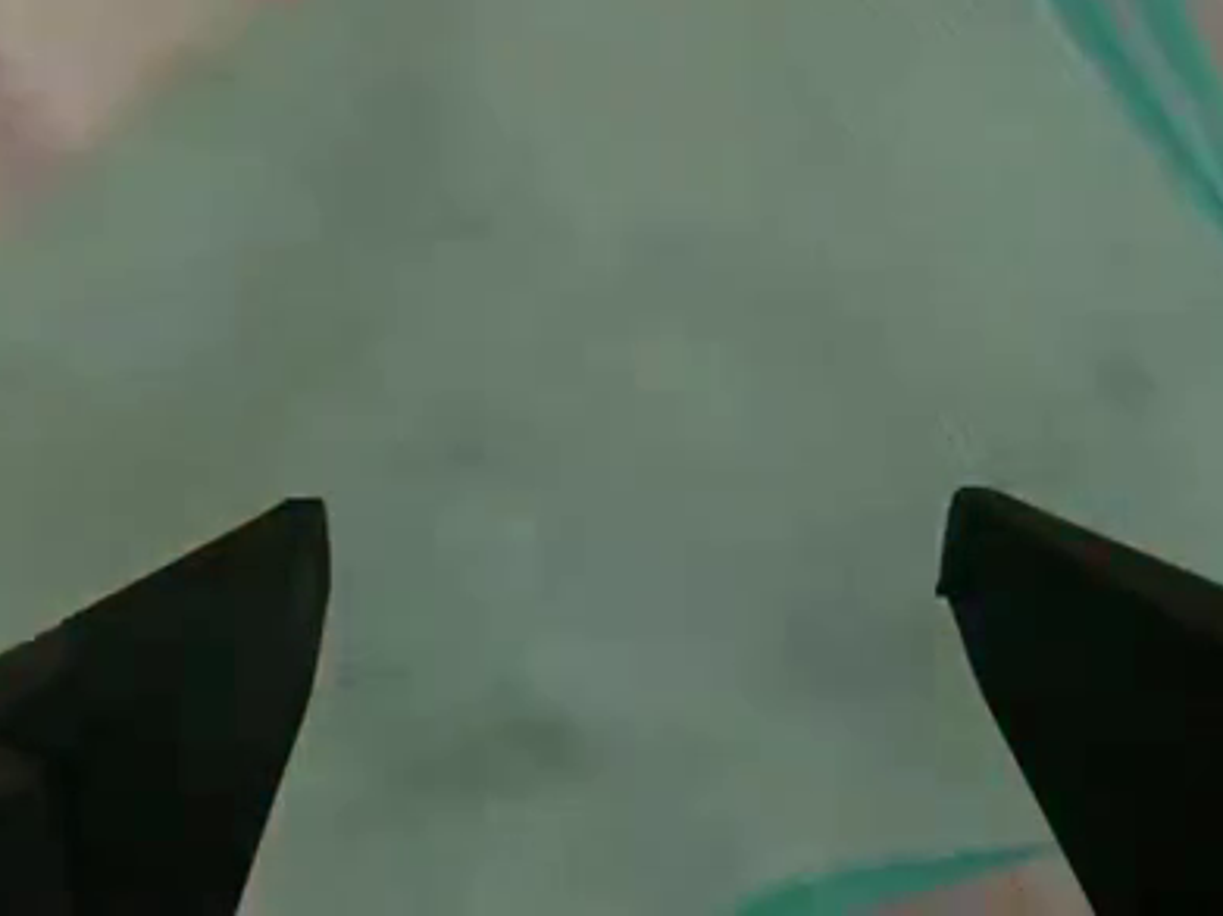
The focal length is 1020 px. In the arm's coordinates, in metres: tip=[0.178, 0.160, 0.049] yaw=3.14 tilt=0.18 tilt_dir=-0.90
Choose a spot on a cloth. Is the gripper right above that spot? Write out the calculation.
Cloth: pixel (598, 326)
Where the gripper would land: (645, 402)
Offset right in the image ≈ -0.008 m
Offset up in the image ≈ 0.012 m
Image right, in the arm's axes = (cos(yaw), sin(yaw)) = (cos(3.14), sin(3.14)) = (-1.000, 0.002)
Image up, in the arm's axes = (-sin(yaw), cos(yaw)) = (-0.002, -1.000)
Move = offset right · image right + offset up · image up = -0.008 · (-1.000, 0.002) + 0.012 · (-0.002, -1.000) = (0.008, -0.012) m
New position = tip + move = (0.178, 0.160) + (0.008, -0.012) = (0.186, 0.148) m
Length of the move = √(0.008² + (-0.012)²) = 0.014 m
Lined up (within 0.02 m)? 0.014 < 0.02, so yes
